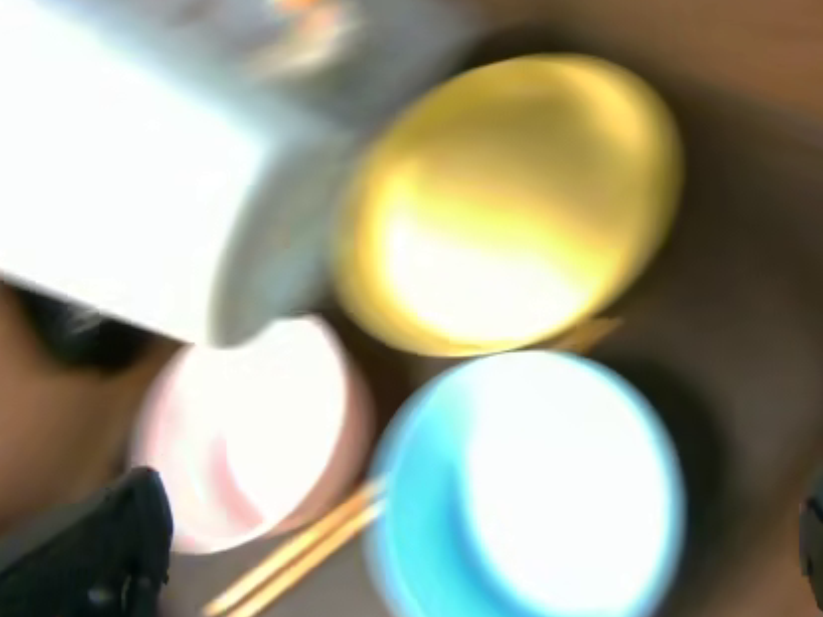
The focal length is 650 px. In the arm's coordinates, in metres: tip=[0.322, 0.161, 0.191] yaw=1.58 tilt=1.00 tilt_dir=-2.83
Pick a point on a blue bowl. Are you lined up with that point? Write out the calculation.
Blue bowl: at (531, 498)
Spot straight below the gripper: (683, 596)
Error right in the image ≈ -0.061 m
Error up in the image ≈ 0.041 m
Image right, in the arm's axes = (cos(yaw), sin(yaw)) = (cos(1.58), sin(1.58)) = (-0.009, 1.000)
Image up, in the arm's axes = (-sin(yaw), cos(yaw)) = (-1.000, -0.009)
Move = error right * image right + error up * image up = -0.061 * (-0.009, 1.000) + 0.041 * (-1.000, -0.009) = (-0.040, -0.061) m
Target = tip + move = (0.322, 0.161) + (-0.040, -0.061) = (0.282, 0.100) m
Length of the move = sqrt((-0.040)^2 + (-0.061)^2) = 0.073 m
Lined up (within 0.02 m)? 0.073 >= 0.02, so no
